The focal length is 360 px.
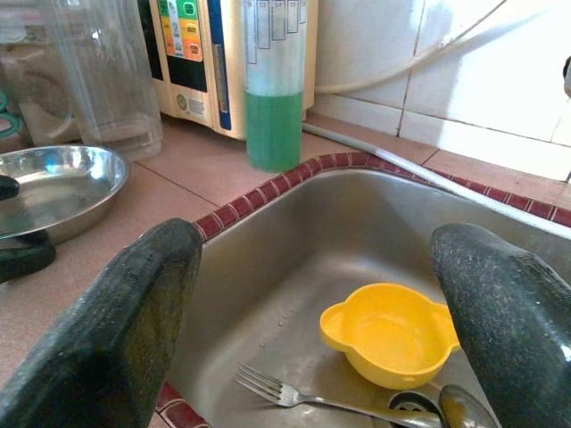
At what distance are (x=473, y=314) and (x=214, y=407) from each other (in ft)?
1.055

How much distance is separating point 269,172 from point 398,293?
7.55 inches

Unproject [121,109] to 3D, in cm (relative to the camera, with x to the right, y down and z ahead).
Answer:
(-17.3, -10.7, 37.8)

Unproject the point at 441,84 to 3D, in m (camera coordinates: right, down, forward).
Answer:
(0.182, -0.147, 0.416)

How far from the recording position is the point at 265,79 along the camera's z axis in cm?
33.2

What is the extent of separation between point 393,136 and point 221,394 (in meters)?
0.366

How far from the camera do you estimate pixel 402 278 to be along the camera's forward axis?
1.430ft

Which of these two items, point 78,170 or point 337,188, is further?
point 337,188

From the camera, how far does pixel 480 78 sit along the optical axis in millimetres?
389

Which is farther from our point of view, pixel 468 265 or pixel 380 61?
pixel 380 61

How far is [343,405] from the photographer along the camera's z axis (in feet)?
1.086

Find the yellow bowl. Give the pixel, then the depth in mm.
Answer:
[393, 333], 376 mm

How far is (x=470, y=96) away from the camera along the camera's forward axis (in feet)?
1.319

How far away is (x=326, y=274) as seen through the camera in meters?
0.453

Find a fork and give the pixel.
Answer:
(285, 392)

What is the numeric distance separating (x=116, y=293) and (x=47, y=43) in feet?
1.341

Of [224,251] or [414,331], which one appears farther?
[414,331]

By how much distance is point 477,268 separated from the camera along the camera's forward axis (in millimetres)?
77

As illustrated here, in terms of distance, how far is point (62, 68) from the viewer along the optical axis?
1.157ft
